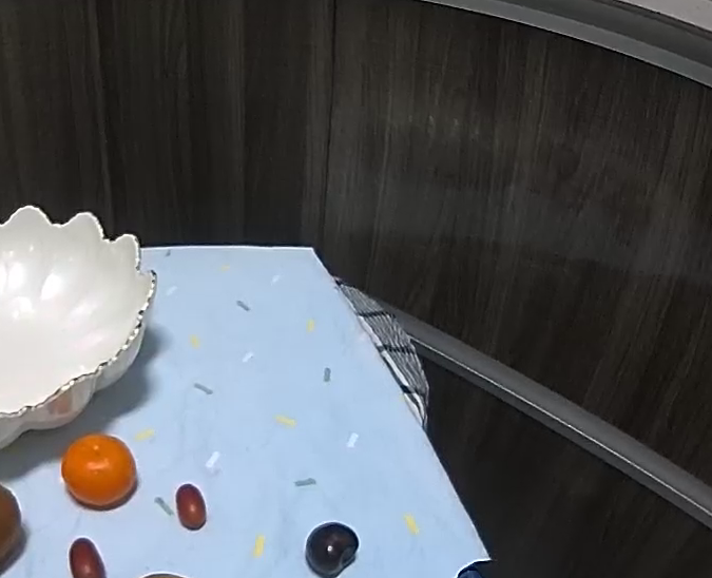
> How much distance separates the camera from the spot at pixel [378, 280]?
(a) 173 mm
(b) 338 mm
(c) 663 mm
c
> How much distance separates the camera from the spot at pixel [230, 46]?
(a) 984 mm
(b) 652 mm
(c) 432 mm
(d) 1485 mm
b
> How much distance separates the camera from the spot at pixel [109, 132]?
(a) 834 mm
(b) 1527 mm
a
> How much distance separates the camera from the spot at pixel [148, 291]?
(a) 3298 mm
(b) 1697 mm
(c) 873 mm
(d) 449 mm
d
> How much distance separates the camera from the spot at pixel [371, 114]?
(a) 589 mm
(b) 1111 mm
a
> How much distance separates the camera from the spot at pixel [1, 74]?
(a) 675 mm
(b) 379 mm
a
